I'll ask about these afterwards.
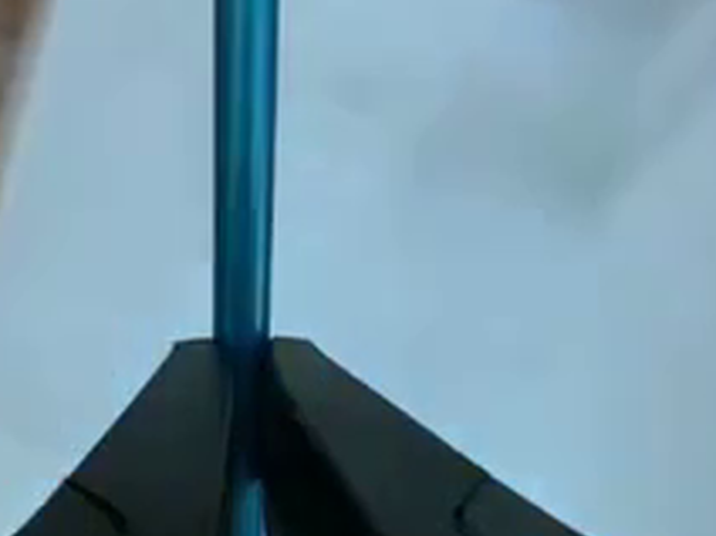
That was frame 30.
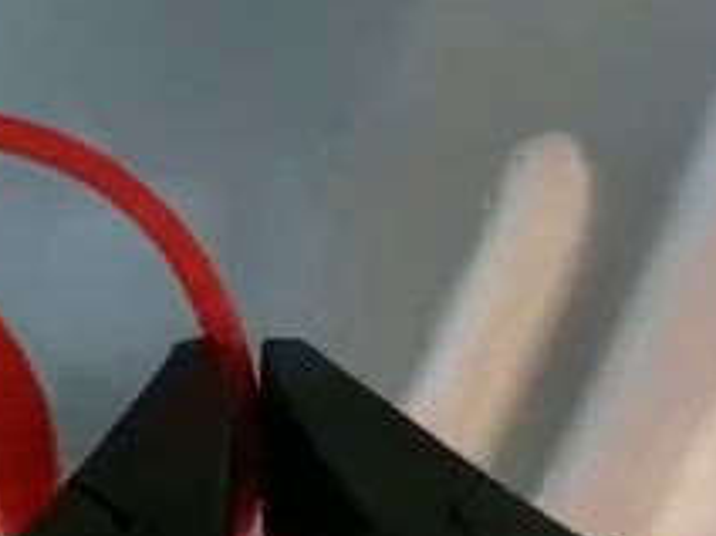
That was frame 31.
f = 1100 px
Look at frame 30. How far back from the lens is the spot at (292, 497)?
8.9 cm from the camera.
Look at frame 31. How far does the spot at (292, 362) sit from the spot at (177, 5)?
I'd say 8.6 cm.
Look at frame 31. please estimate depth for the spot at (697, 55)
I'd estimate 18.4 cm.
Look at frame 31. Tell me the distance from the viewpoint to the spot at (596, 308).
Roughly 19.7 cm from the viewpoint.
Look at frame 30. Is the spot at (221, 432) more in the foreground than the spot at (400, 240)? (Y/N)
Y
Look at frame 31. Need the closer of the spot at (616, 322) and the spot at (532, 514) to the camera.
The spot at (532, 514), it seems.
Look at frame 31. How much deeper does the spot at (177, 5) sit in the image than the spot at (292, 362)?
Looks like 6.7 cm.
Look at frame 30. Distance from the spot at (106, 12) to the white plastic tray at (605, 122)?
roughly 10.9 cm
